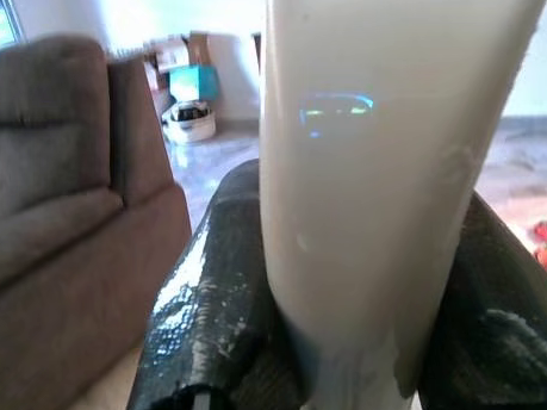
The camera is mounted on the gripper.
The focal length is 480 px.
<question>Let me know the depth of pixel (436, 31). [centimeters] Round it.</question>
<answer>6 centimeters</answer>
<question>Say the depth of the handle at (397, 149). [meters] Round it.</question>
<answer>0.07 meters</answer>
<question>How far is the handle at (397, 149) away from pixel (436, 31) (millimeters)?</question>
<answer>17 millimeters</answer>
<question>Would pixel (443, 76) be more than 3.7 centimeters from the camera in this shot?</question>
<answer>yes</answer>
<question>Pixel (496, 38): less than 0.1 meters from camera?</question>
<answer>yes</answer>
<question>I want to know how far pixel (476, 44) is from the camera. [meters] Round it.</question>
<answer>0.06 meters</answer>
